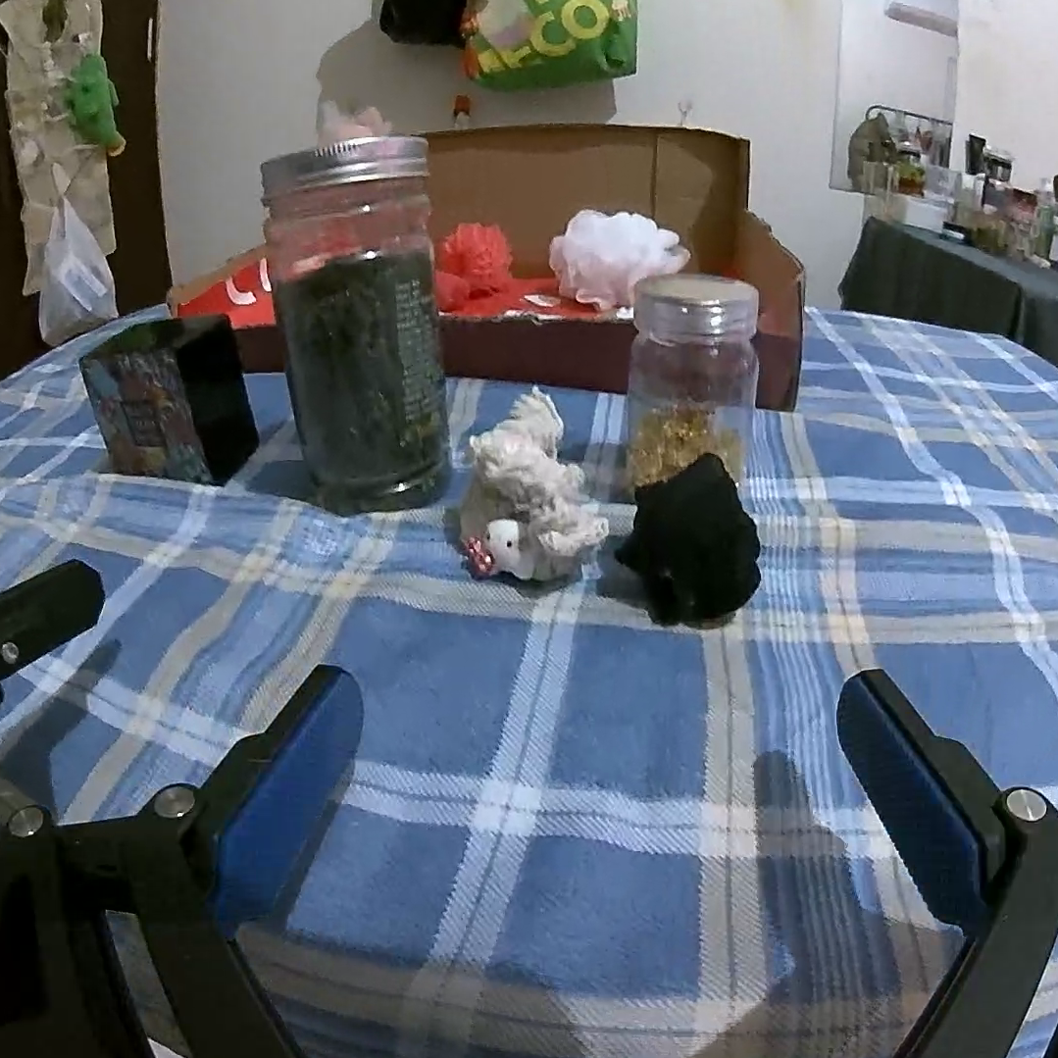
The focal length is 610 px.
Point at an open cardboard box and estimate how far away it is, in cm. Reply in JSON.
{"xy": [699, 182], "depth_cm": 45.5}
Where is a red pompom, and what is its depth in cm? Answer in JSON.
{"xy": [471, 251], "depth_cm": 42.2}
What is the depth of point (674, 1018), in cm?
7.5
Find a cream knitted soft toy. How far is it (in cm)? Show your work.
Location: (531, 506)
Edge pixels: (486, 430), (555, 584)
Size in the image = sqrt((555 - 486)^2 + (584 - 430)^2) = 169 px
Actual size: about 5.1 cm
Depth = focal length * actual size / size in the image = 610 * 5.1 / 169 = 18.4 cm
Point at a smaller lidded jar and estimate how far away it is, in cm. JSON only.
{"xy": [693, 378], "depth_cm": 18.5}
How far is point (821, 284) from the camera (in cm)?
127.9
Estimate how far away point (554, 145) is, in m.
0.451
